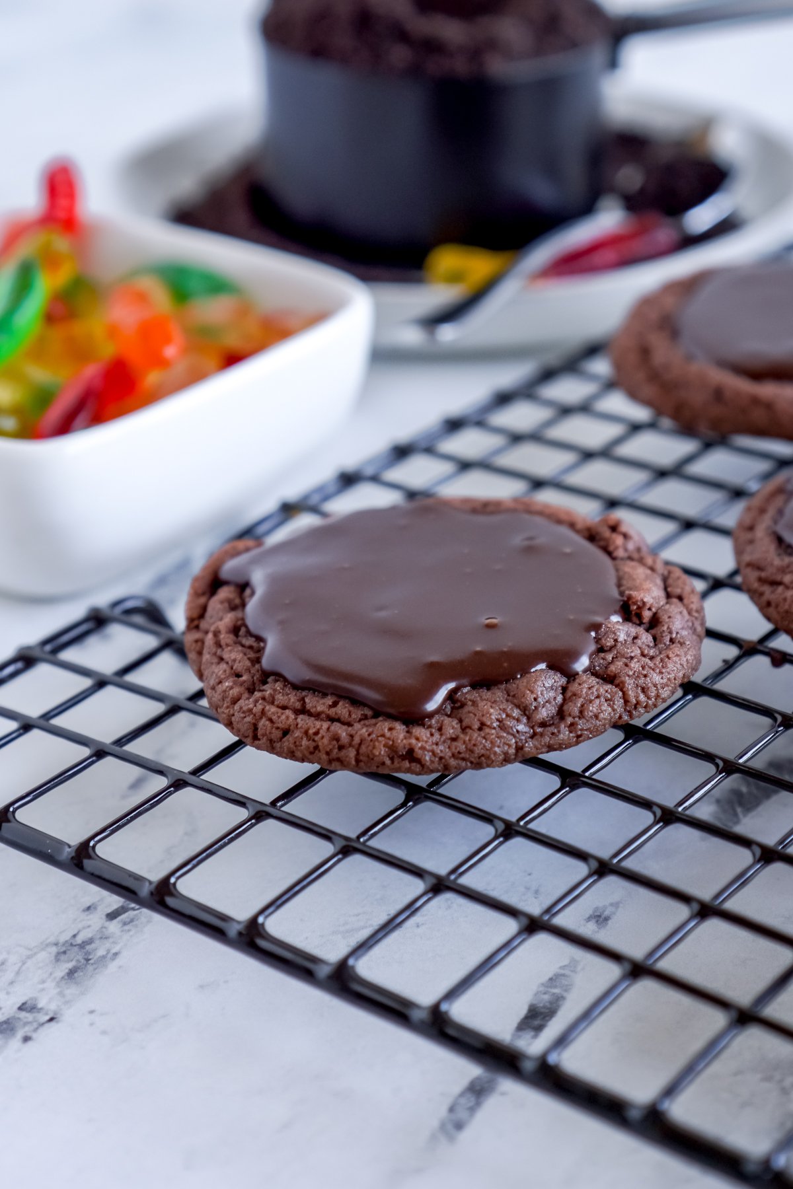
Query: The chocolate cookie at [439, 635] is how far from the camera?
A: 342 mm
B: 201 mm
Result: A
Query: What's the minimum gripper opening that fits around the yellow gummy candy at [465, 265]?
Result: 11 mm
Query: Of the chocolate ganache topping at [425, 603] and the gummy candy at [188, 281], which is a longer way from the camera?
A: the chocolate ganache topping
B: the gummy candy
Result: B
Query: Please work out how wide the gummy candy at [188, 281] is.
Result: 9 mm
